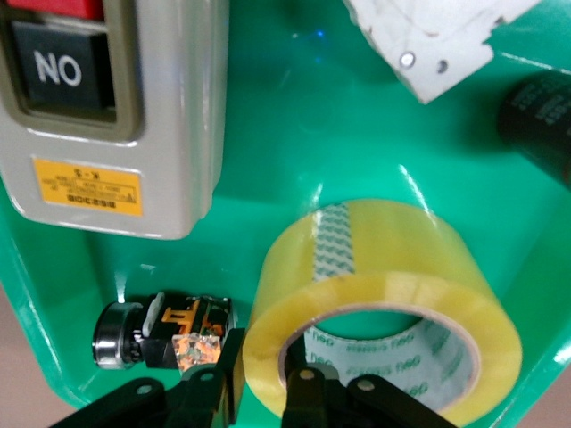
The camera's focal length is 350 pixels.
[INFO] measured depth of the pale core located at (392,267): 11.1 cm.
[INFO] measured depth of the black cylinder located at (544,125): 10.4 cm.
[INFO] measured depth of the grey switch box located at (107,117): 8.7 cm.
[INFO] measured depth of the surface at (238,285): 18.5 cm.
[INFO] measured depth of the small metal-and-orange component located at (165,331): 17.2 cm.
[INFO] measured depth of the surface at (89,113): 8.6 cm.
